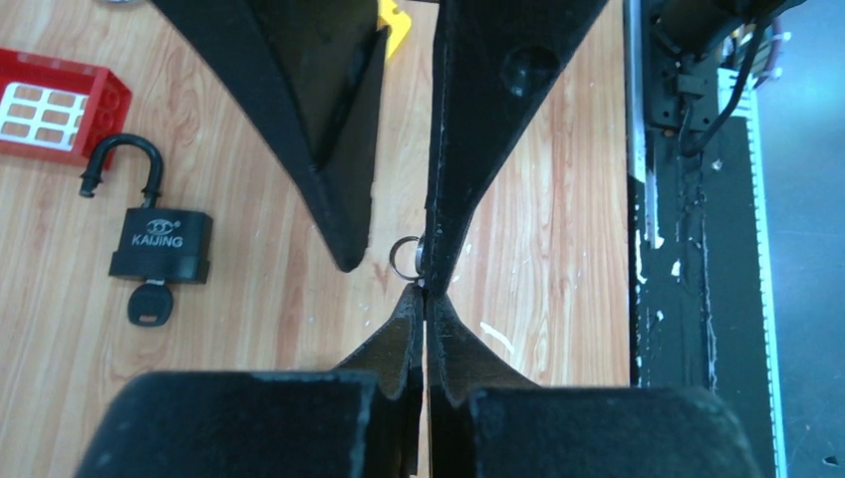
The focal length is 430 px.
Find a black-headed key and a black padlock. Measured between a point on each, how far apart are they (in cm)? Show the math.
Black-headed key: at (149, 304), depth: about 27.9 cm
Black padlock: at (159, 244), depth: about 28.0 cm
Offset in the image plane: about 4.0 cm
Depth offset = 28.0 - 27.9 = 0.1 cm
Total distance = sqrt(offset in the image plane^2 + depth offset^2) = sqrt(4.0^2 + 0.1^2) = 4.0 cm
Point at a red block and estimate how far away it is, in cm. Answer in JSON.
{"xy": [55, 105], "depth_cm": 30.8}
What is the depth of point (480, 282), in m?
0.34
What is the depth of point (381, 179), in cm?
34.0
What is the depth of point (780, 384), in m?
0.36
